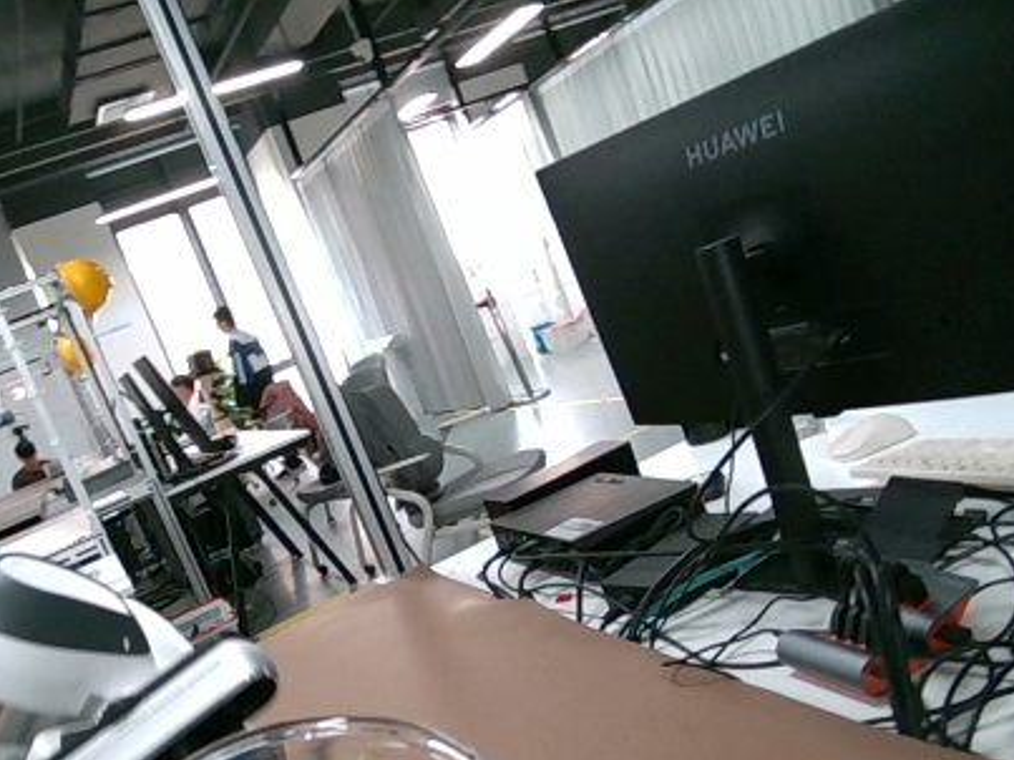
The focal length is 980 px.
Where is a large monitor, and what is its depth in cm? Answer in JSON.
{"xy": [876, 220], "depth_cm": 79.1}
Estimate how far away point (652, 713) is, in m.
0.78
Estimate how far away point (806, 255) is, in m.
0.85
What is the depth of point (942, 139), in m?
0.73
